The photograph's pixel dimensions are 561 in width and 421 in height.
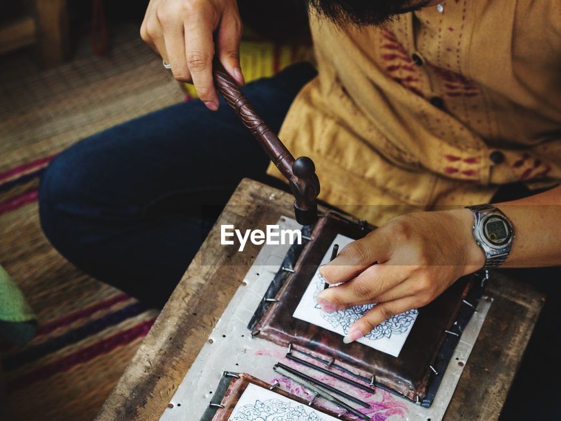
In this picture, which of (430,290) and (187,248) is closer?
(430,290)

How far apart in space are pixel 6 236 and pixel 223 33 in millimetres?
866

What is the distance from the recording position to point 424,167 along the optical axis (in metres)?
1.13

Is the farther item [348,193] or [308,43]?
[308,43]

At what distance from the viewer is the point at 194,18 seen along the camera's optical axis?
3.22 ft

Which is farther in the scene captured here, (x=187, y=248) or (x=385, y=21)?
(x=187, y=248)

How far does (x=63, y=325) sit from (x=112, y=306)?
0.11m

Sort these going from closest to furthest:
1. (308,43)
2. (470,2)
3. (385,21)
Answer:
(385,21)
(470,2)
(308,43)

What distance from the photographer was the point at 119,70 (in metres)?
1.88

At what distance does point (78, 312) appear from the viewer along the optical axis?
151cm

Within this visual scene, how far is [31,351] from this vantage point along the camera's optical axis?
1.45 m

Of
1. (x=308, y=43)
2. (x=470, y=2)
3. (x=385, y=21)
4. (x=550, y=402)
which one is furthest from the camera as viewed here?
(x=308, y=43)

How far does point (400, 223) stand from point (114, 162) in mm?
555

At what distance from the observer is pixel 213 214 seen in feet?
4.10

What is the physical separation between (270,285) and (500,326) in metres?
0.32

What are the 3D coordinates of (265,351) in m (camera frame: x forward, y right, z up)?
(0.91, -0.02, -0.18)

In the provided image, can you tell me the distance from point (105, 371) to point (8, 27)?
0.90m

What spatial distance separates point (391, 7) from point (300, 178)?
0.22 meters

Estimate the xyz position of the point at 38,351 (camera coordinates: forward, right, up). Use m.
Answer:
(1.46, -0.50, -0.29)

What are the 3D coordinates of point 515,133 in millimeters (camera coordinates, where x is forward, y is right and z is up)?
(1090, 375, 123)

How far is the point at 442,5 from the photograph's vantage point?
0.93m

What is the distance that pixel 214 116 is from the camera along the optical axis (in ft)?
4.04

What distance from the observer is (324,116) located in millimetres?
1169
